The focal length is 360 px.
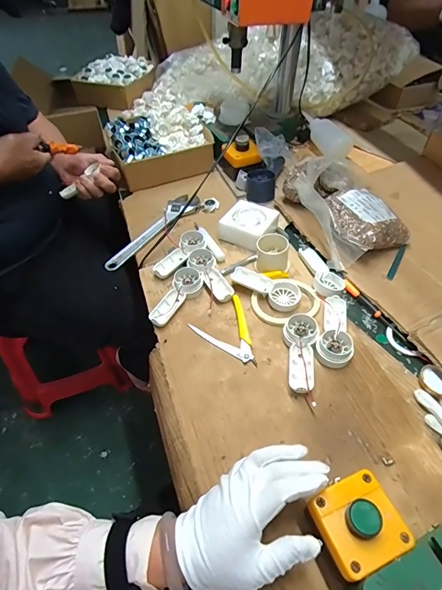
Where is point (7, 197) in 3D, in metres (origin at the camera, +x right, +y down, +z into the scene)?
(-0.385, -0.176, 0.649)

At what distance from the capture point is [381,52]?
888 mm

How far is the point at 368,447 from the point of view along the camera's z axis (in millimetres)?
411

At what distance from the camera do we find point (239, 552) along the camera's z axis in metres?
0.30

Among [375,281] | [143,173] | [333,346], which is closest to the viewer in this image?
[333,346]

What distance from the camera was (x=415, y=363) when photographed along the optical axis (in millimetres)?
486

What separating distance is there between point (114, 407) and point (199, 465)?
0.86 meters

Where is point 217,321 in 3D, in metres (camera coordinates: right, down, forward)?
(-0.005, 0.040, 0.542)

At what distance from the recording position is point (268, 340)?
0.51 metres

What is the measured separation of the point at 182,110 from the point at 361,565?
0.90 meters

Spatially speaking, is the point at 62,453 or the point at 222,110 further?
the point at 62,453

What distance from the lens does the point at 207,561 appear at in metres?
0.31

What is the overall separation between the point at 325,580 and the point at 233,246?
479 millimetres

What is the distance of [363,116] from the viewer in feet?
3.12

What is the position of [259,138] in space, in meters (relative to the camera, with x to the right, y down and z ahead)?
(0.079, -0.319, 0.735)

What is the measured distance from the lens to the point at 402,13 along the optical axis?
1223 millimetres

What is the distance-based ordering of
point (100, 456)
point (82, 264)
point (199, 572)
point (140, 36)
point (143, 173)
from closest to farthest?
point (199, 572) < point (143, 173) < point (82, 264) < point (100, 456) < point (140, 36)

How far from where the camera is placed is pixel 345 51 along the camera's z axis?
0.88 metres

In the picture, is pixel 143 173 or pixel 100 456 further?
pixel 100 456

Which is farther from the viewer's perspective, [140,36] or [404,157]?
[140,36]

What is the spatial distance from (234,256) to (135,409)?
2.553ft

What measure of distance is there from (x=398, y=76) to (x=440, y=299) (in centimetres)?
70.1

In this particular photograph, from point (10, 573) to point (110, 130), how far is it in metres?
0.79
